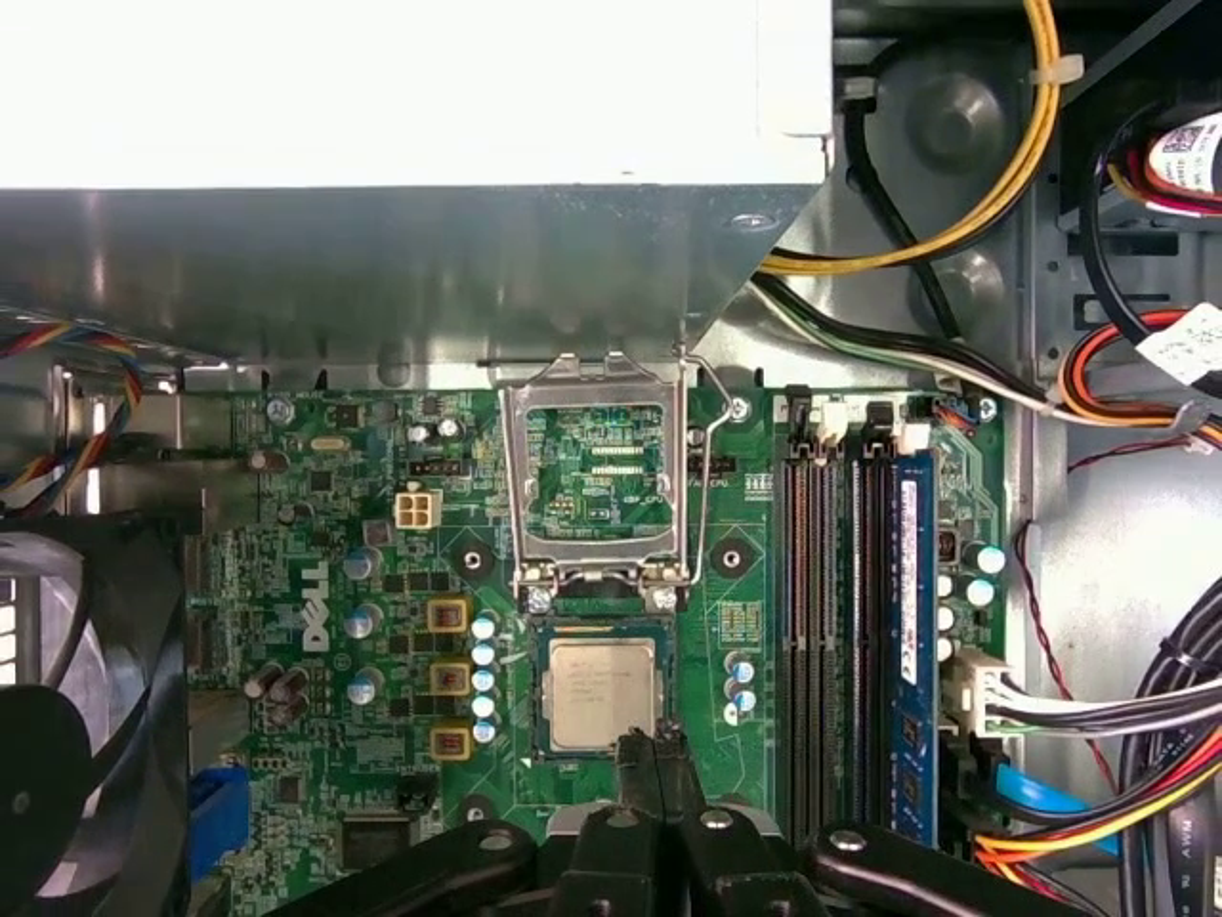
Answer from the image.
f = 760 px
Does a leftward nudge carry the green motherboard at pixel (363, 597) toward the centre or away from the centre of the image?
away from the centre
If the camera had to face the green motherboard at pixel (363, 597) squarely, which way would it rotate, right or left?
left
